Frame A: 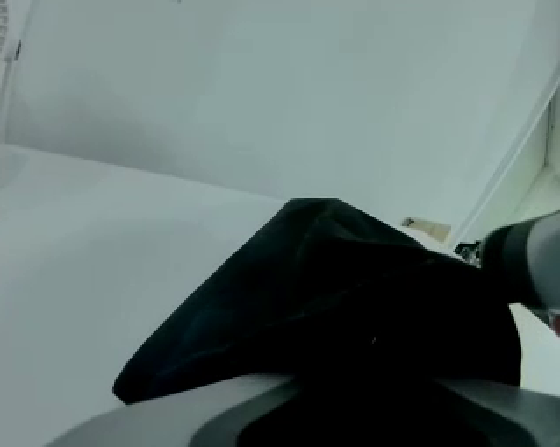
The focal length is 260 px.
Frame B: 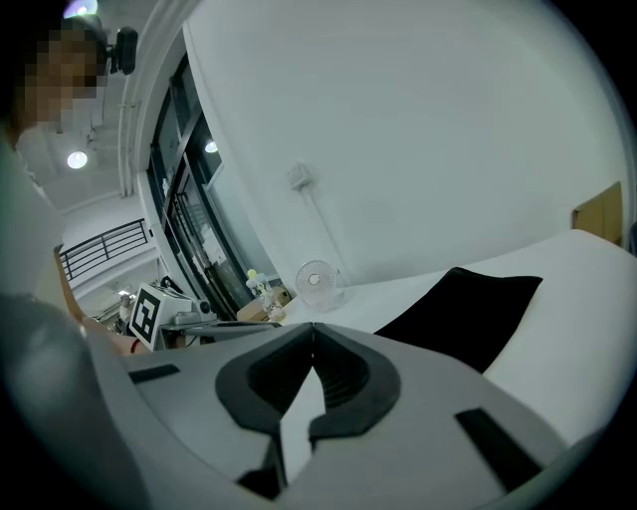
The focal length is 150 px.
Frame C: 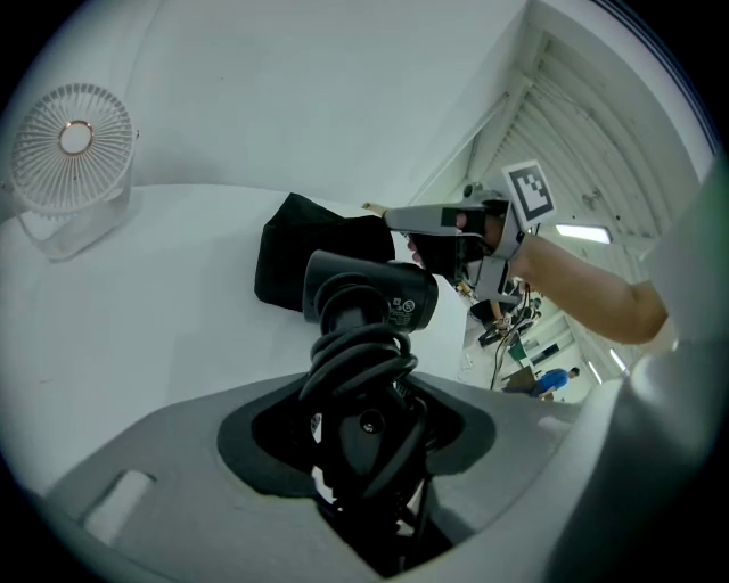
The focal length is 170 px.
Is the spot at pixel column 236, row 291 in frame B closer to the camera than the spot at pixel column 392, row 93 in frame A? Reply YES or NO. NO.
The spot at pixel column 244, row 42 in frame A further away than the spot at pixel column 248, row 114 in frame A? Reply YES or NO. NO.
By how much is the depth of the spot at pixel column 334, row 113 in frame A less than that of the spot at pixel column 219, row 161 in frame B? 89.6 centimeters.
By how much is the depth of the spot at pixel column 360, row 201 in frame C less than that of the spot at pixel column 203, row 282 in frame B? 157.4 centimeters.
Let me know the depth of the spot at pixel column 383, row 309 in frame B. 38.3 centimeters.
